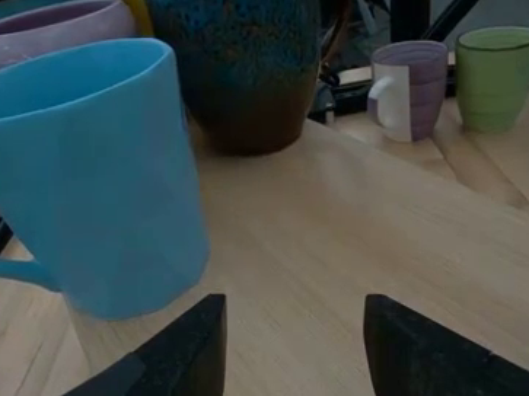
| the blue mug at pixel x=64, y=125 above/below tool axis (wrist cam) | up by 3.8 centimetres |
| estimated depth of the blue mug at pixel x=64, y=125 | 14.8 centimetres |
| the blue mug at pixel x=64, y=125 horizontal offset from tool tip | left by 7.2 centimetres |
